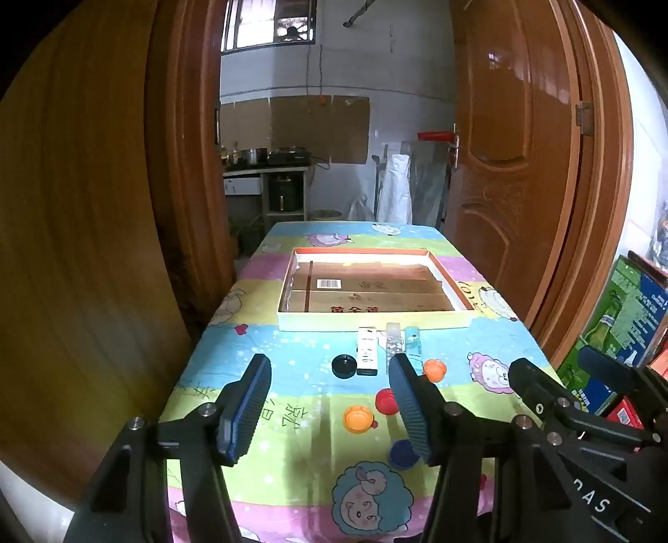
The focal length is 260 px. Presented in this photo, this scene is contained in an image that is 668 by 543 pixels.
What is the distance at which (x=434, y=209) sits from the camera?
1.60 meters

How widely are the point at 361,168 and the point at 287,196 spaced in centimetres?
77.9

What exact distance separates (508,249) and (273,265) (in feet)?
2.52

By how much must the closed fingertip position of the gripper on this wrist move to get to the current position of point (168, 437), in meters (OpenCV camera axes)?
(-0.054, 0.014, -0.068)

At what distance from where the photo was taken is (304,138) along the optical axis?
1.98 meters

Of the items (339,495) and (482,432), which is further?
(339,495)

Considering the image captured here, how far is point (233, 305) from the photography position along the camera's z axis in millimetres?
404

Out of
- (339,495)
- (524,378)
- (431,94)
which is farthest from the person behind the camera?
(431,94)

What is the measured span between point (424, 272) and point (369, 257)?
0.12 metres

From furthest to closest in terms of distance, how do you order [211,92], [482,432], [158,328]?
[211,92]
[158,328]
[482,432]

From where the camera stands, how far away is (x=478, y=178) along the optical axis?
2.920 ft

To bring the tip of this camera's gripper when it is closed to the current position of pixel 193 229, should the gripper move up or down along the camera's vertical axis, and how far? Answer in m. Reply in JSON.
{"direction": "up", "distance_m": 0.128}

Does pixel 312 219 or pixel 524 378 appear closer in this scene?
pixel 524 378

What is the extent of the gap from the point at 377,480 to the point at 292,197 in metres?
1.94

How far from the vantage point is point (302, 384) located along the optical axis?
28.2cm

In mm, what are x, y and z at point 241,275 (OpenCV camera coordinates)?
(-184, -34, 503)

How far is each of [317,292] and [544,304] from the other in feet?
2.25

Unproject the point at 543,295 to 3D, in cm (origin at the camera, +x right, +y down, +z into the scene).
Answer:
(63.7, 1.2, 57.2)

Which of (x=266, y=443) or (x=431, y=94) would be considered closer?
(x=266, y=443)

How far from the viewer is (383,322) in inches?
13.94

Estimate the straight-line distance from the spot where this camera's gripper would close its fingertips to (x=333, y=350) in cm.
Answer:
20.6

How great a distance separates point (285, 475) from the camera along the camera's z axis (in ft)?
0.62

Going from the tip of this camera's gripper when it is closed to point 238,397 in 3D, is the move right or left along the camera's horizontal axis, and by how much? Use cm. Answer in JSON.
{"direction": "left", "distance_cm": 3.3}

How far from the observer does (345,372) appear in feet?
0.95

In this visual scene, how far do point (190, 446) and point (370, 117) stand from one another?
2.46 meters

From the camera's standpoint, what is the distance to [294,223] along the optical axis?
0.80 m

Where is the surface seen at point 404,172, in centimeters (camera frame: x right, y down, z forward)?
(47.9, -77.6, 149.0)
